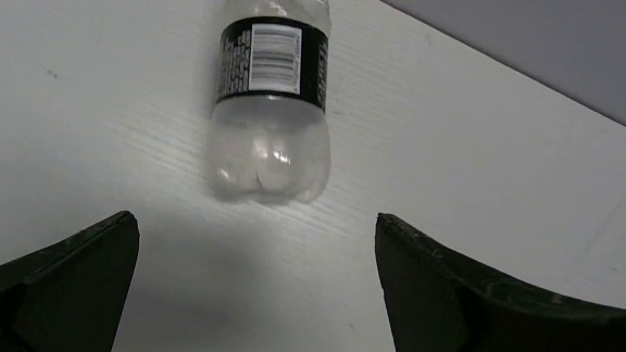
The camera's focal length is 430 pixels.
[INFO] the bottle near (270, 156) lateral position vs fingertips: 0.5 cm to the right
[INFO] depth of the bottle: 20.2 cm
